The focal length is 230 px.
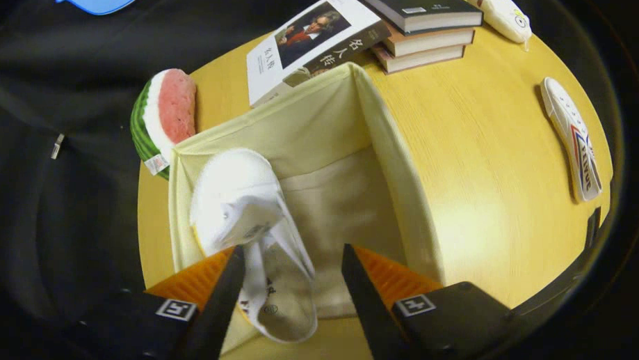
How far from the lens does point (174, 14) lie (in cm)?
35.3

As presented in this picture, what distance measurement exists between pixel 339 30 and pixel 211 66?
0.430 metres

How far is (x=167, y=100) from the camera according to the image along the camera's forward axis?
0.338 m

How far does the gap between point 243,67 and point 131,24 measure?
403 mm

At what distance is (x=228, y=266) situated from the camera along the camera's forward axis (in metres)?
0.115

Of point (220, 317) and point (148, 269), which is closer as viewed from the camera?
point (220, 317)

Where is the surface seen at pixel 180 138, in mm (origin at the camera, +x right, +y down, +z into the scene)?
(-244, -80, 342)

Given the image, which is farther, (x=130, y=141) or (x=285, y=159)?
(x=130, y=141)

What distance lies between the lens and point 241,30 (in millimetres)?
496

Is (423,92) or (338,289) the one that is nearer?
(338,289)

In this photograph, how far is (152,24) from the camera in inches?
13.51

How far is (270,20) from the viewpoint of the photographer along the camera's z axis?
0.492 m

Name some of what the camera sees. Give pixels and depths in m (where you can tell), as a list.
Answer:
- small white plush toy (499, 11)
- open-faced book (311, 42): 0.295 m
- cream fabric storage box (398, 182)
- white shoe (235, 196)
- watermelon-slice plush (165, 115): 0.325 m

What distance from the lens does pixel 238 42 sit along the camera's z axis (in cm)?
52.8

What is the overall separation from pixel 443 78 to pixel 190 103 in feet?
1.635

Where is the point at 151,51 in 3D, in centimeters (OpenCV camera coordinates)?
(-48.1, -42.7, 42.5)

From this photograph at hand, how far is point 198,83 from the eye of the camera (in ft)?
1.643

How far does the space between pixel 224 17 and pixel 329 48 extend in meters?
0.434
